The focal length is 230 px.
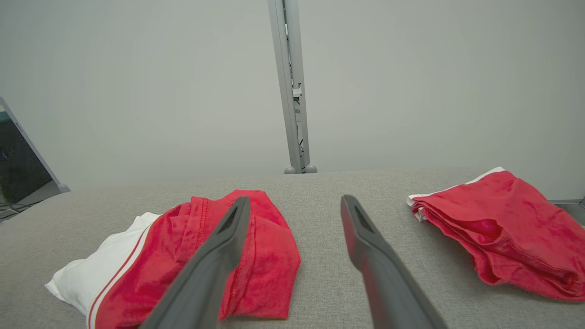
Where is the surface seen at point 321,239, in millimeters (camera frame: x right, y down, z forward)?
(38, 73, 292)

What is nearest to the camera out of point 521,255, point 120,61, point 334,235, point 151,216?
point 521,255

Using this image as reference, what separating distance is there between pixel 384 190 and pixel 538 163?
2.313ft

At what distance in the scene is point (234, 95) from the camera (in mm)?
676

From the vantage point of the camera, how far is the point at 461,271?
23.5 cm

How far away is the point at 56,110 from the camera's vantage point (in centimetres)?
74.2

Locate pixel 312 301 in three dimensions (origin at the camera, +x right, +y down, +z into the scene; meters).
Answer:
(0.020, 0.118, 0.223)

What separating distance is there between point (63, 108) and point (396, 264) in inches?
42.71

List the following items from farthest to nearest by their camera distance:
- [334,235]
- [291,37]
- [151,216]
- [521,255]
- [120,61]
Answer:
1. [120,61]
2. [291,37]
3. [151,216]
4. [334,235]
5. [521,255]

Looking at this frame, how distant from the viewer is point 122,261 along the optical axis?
229 millimetres

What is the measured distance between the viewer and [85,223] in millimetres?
390

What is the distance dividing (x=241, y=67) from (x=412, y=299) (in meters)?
0.700

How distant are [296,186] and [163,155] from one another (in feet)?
1.984

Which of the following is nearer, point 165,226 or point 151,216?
point 165,226

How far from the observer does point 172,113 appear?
2.358 ft

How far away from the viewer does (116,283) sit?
20.8cm

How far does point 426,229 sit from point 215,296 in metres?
0.298

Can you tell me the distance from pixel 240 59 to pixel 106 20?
0.385 m

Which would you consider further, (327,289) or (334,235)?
(334,235)

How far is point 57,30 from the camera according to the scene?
61.2cm

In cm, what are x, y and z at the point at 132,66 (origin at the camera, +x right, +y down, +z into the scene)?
(-47.3, -34.5, 65.5)

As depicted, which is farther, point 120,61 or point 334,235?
point 120,61

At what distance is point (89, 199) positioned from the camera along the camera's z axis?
0.487 meters
